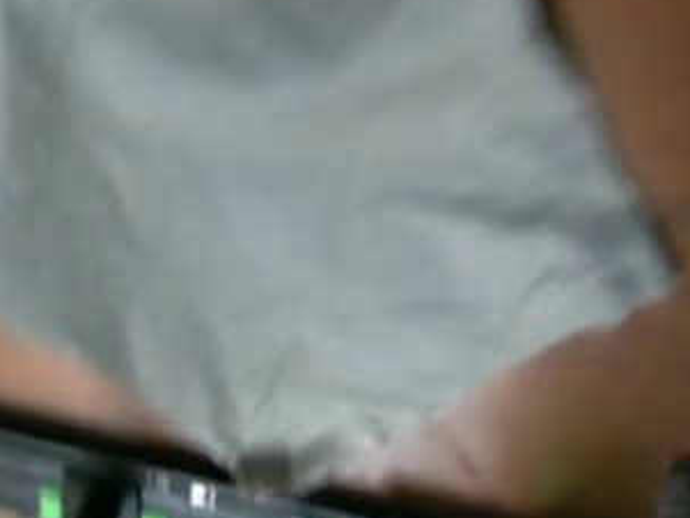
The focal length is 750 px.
need distance point (358, 356) to the khaki cloth seen at (244, 136)
(A) 0.08 metres (B) 0.13 metres
B

need distance point (285, 24) to point (3, 347)
(A) 0.15 metres (B) 0.24 metres
B

need distance point (351, 51) to point (170, 67)
(A) 0.19 metres (B) 0.12 metres (C) 0.28 metres (D) 0.08 metres
D

need distance point (659, 202) to point (230, 21)
(A) 0.20 metres (B) 0.34 metres
A

Camera distance of the khaki cloth seen at (244, 136)?
(A) 0.34 metres (B) 0.16 metres
A

For this image, determine the depth of point (3, 347).
(A) 0.41 metres (B) 0.69 metres
A

For this image, determine the depth of point (285, 24).
(A) 0.47 metres (B) 0.32 metres
B

